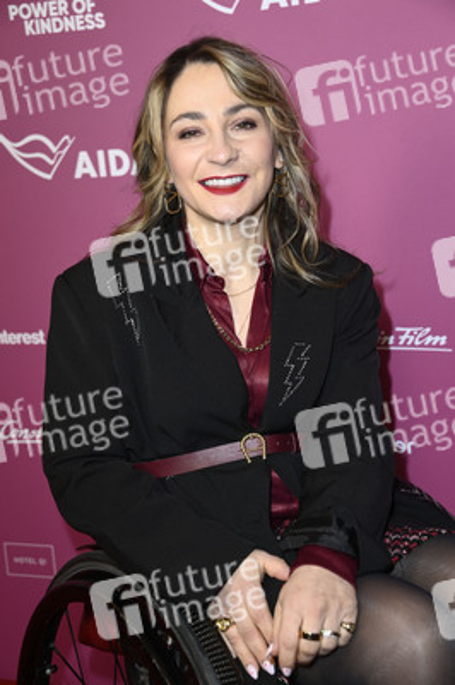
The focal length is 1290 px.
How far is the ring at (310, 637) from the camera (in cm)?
129.0
